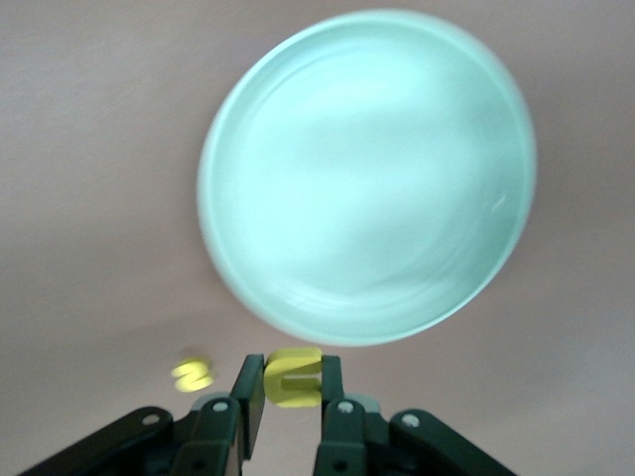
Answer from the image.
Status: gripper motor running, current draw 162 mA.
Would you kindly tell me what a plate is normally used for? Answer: A plate is normally used for serving or holding food.
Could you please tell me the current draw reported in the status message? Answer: The reported current draw is 162 mA.
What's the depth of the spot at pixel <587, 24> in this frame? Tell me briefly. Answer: It's roughly 231mm from the lens.
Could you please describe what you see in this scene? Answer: A black two-fingered gripper is holding a small yellow piece shaped like an S or a 2 at the bottom of the view. Another small yellow piece lies to its left, and a round, pale turquoise plate sits above them. Everything rests over a plain greyish surface, and the picture is slightly blurry.
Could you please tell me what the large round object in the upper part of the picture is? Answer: A pale turquoise plate
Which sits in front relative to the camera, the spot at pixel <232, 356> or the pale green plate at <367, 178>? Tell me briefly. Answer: The pale green plate at <367, 178>, by the look of it.
